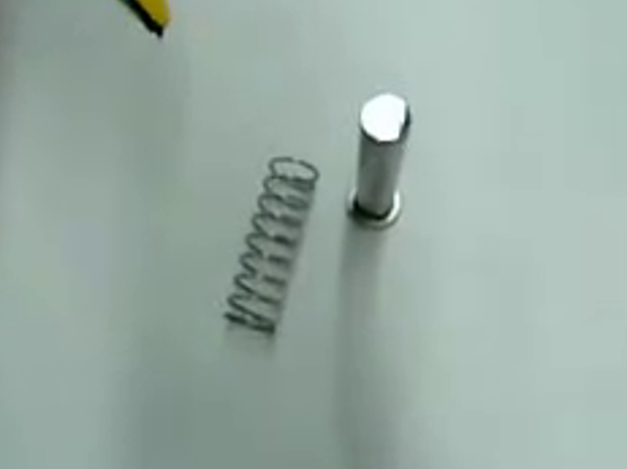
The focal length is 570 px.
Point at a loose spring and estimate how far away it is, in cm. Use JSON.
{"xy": [275, 242], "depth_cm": 17.6}
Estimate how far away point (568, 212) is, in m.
0.185
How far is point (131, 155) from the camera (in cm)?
18.1
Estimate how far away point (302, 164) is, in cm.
18.2
